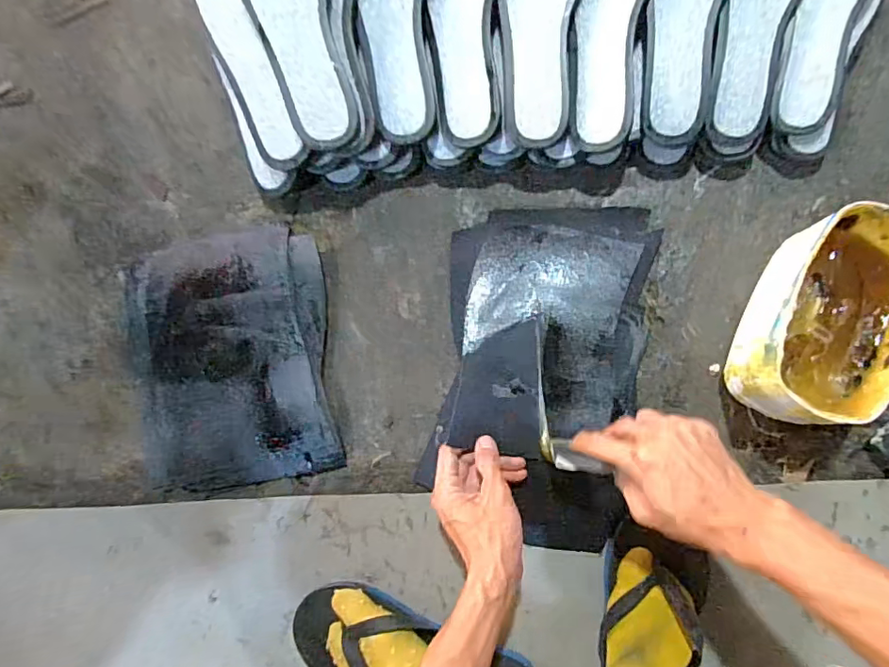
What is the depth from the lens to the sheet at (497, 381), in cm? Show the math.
Opposite edges: (532, 317), (532, 460)
Real span across the view ≈ 14.7 cm
Span in the image = 460 - 317 = 143 px
Focal length ≈ 520 px
Depth = focal length * real span / span in the image = 520 * 14.7 / 143 = 53.5 cm
